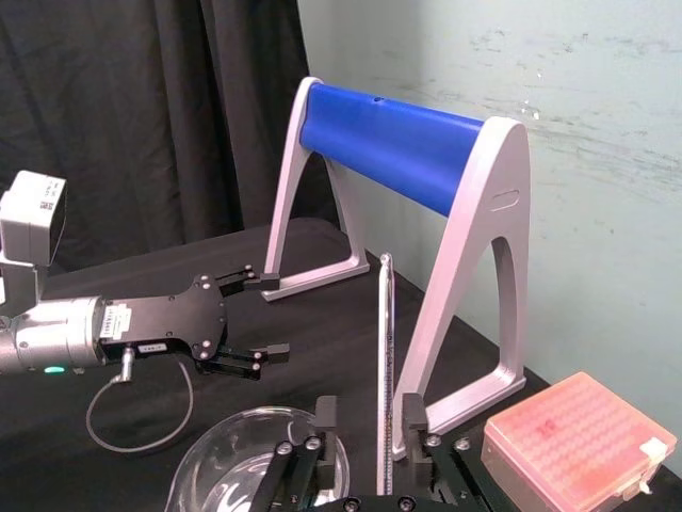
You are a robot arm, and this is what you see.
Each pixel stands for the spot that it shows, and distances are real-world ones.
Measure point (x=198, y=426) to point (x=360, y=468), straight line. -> Around 0.158 meters, point to point.
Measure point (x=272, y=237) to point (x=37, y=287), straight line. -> Around 0.289 meters, point to point.
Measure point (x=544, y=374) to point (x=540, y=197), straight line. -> Around 0.335 meters, point to point.
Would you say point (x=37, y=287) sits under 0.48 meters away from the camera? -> yes
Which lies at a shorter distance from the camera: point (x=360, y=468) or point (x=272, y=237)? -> The closer one is point (x=360, y=468).
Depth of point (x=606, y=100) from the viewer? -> I'd estimate 0.553 meters.
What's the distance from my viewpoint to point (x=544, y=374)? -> 0.780 meters.
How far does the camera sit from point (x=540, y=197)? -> 0.681 meters from the camera.
